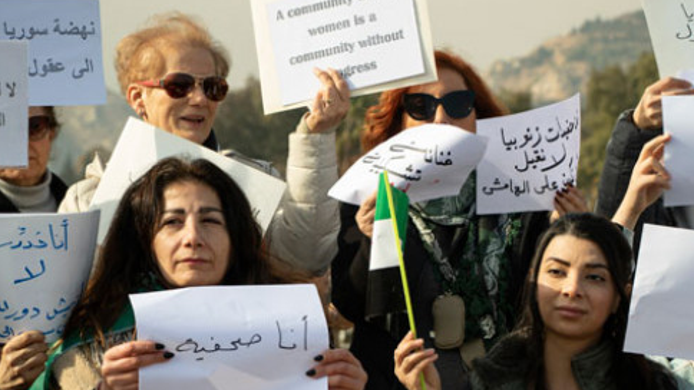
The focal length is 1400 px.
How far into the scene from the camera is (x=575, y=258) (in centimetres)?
478

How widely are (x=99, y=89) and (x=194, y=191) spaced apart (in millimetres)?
1309

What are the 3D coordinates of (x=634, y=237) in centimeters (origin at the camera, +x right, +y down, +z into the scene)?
(115, 17, 557)

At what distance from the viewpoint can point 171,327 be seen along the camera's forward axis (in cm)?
417

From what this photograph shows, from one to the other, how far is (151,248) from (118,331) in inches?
12.0

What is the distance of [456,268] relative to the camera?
211 inches

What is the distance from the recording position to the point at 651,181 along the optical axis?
510 cm

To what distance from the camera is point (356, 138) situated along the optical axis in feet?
69.4

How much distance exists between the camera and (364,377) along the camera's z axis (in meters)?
4.28

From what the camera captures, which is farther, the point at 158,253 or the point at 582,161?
the point at 582,161

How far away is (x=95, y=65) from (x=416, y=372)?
2.26m

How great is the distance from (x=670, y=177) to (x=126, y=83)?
2.27 m

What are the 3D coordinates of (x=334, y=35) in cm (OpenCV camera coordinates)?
(-5, -62, 546)

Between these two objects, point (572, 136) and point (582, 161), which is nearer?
point (572, 136)

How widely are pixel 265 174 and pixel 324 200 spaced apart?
32 centimetres

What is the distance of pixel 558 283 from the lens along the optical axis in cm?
479

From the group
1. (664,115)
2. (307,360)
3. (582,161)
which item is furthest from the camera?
(582,161)

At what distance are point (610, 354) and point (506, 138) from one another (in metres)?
1.04

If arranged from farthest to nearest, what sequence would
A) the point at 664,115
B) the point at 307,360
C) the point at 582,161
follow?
the point at 582,161 > the point at 664,115 > the point at 307,360

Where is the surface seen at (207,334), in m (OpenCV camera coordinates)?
(-0.42, 0.42, 4.20)

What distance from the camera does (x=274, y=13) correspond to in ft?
18.2

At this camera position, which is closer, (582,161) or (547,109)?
(547,109)

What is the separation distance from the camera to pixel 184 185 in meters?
4.73
